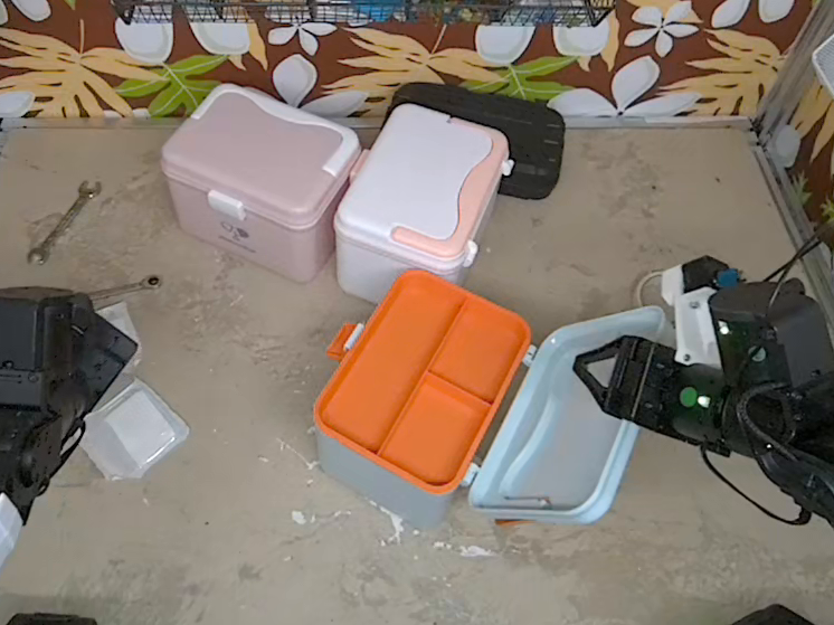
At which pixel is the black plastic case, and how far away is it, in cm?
(533, 132), 115.2 cm
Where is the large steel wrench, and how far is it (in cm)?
(37, 255), 108.5 cm
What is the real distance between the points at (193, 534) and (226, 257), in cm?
35.1
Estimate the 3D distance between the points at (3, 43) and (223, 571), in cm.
76.8
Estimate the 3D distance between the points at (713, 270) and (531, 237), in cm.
44.0
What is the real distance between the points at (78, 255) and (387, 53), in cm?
51.1
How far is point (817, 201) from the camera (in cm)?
116.8
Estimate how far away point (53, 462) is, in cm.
57.1
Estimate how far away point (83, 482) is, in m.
0.892
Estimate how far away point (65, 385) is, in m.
0.652
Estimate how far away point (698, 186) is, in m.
1.171
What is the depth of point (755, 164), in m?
1.196
